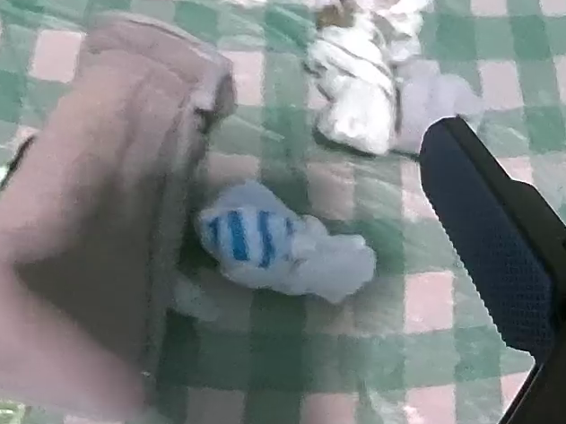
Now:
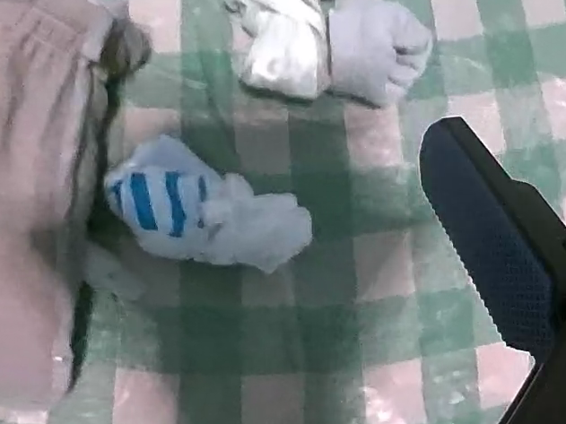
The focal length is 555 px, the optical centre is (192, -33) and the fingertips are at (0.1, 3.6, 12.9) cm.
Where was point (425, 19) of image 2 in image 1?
[477, 91]
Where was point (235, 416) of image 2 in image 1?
out of view
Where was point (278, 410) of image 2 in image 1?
out of view
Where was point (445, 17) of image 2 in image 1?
[491, 90]
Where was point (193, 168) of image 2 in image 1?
[278, 209]
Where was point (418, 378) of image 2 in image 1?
[452, 401]
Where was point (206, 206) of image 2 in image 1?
[292, 243]
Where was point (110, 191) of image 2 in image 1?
[206, 226]
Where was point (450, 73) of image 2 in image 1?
[494, 138]
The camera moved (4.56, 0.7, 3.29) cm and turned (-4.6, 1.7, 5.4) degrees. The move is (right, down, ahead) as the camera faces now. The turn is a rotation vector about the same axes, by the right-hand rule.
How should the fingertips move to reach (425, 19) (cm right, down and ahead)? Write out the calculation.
Match in image 1: (477, 91)
Lens distortion: too large to triangulate
Depth ~ 30.1 cm
Right of the camera ~ 13.5 cm
Down from the camera ~ 3.0 cm
From the fingertips = (right, down, depth) - fingertips = (13.5, 3.0, 30.1) - (0.1, 3.6, 12.9) = (13.4, -0.6, 17.2) cm
Would closing now pinch that exact spot? no
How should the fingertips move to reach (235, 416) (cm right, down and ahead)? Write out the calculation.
Match in image 1: out of view, so can't triangulate
Depth ~ 18.6 cm
Right of the camera ~ 1.9 cm
Down from the camera ~ 20.0 cm
From the fingertips = (right, down, depth) - fingertips = (1.9, 20.0, 18.6) - (0.1, 3.6, 12.9) = (1.8, 16.4, 5.7) cm
Would closing now pinch that exact spot? no
